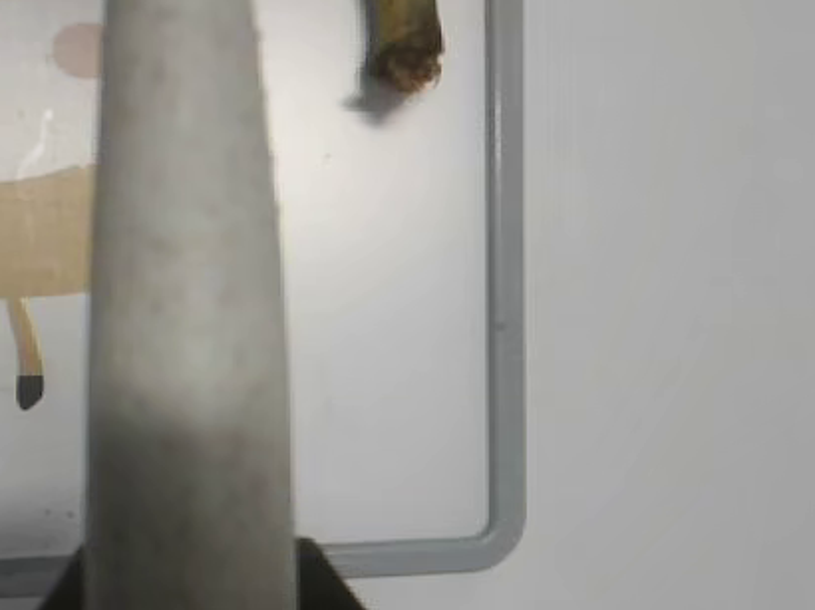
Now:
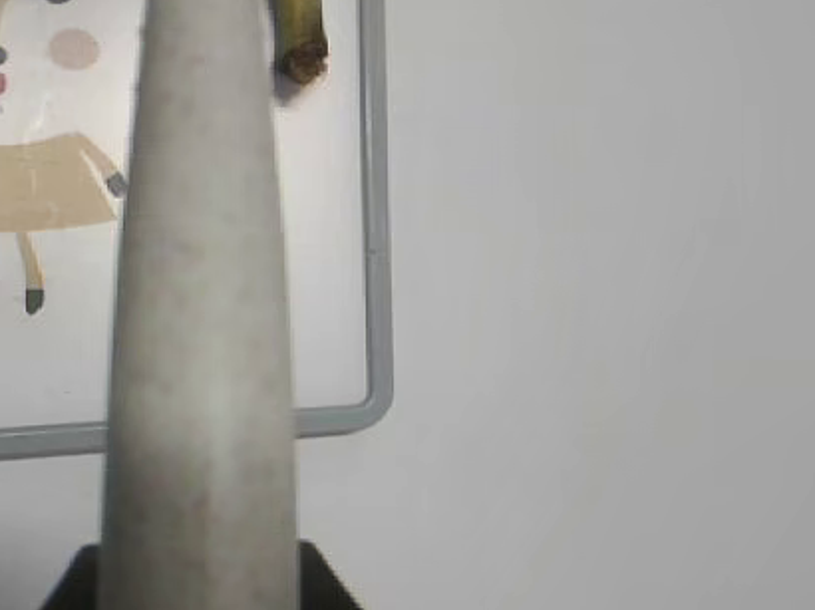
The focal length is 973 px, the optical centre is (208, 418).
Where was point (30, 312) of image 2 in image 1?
[24, 407]
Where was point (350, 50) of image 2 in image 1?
[476, 43]
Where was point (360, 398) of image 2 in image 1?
[478, 528]
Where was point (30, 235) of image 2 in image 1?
[25, 303]
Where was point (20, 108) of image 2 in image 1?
[13, 131]
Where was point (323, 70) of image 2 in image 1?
[435, 72]
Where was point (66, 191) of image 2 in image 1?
[74, 244]
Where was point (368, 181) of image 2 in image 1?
[497, 227]
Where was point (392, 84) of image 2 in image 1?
[535, 90]
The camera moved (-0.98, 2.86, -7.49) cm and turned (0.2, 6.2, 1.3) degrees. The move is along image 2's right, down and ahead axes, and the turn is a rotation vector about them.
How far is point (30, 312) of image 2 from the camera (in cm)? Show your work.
Same point in image 1: (24, 407)
Lens distortion: small
With the camera's turn undone = (24, 407) rotated by (-0.2, -6.2, -1.3) degrees = (-88, 416)
Shift in x = -88 - 30 = -118 px
Pixels from centre = -88 - 208 = -296 px
Depth = (focal length * move right - pixels from centre * move ahead) / shift = (973 * (-0.98) - (-296) * (-7.49)) / (-118) = (-953.54 - 2217.04) / (-118) = -3170.58 / (-118) = 26.9 cm
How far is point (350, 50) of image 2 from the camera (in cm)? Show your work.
Same point in image 1: (476, 43)
Lens distortion: small
With the camera's turn undone = (476, 43) rotated by (-0.2, -6.2, -1.3) degrees = (357, 51)
Shift in x = 357 - 350 = 7 px, too small to triangulate
Depth by eye ≈ 27.5 cm
